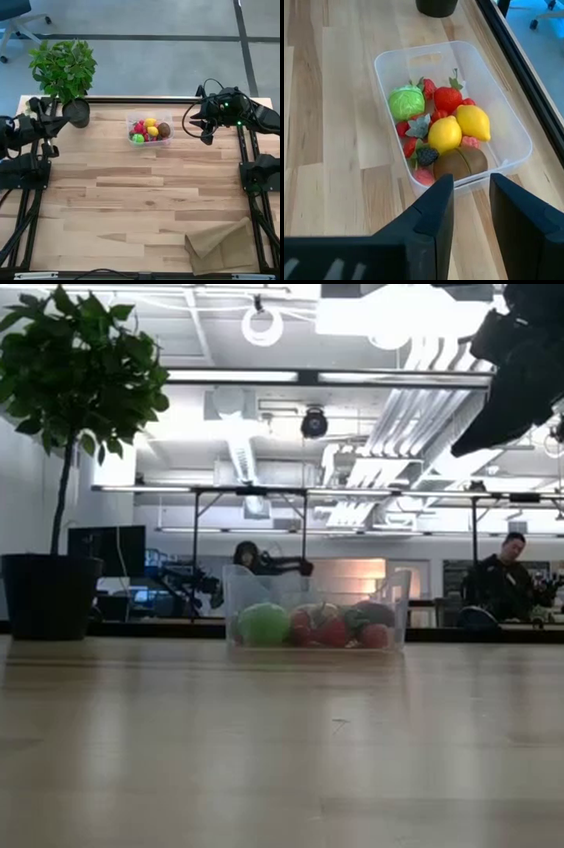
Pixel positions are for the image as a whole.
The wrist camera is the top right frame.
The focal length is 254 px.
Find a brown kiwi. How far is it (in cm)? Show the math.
Location: (461, 164)
Edges: (432, 172), (485, 154)
Apparent size = sqrt((485 - 432)^2 + (172 - 154)^2) = 56 px
True size: about 6.7 cm
Depth = focal length * true size / apparent size = 254 * 6.7 / 56 = 30.4 cm
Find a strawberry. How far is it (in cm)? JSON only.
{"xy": [446, 99], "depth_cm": 35.3}
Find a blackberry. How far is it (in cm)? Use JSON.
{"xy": [427, 156], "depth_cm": 30.9}
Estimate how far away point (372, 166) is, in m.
0.324
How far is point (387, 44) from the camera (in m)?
0.445
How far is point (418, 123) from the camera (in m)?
0.332
